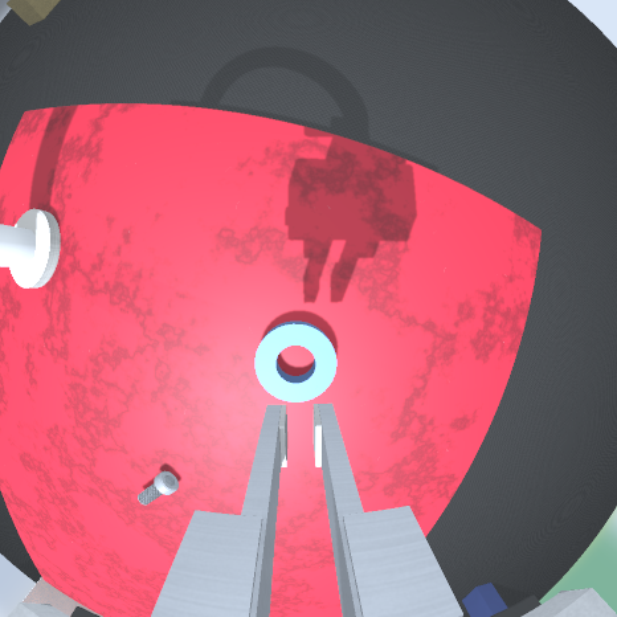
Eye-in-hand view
With the gripper as reference, the roll of tape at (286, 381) sits to the left.
With the gripper as reference, the bolt sits to the left.
With the gripper as reference, the surface at (28, 372) sits to the left.
